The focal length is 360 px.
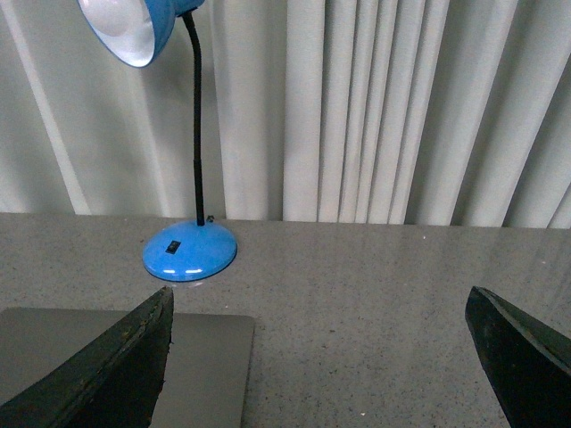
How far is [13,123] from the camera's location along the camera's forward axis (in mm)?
575

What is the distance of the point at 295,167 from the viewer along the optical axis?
56.9 cm

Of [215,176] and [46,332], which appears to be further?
[215,176]

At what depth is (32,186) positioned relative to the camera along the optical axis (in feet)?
2.097

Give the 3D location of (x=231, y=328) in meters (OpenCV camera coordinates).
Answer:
(-0.062, 0.126, 0.405)

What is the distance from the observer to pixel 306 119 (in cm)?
51.8

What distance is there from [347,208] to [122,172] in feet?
1.341

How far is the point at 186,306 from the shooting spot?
44.7 centimetres

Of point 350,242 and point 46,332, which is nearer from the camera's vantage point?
point 46,332

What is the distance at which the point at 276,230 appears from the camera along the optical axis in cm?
60.0

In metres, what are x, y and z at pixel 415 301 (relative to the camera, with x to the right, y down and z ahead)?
(0.167, 0.108, 0.457)

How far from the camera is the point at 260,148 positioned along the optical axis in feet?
1.852

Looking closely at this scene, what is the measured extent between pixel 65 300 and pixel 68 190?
251 mm

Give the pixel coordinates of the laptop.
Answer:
(211, 357)

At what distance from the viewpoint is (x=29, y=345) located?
0.385 m

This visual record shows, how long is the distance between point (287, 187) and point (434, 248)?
25.4cm

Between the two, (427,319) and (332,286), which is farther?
(332,286)

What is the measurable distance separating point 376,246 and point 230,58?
0.350 metres
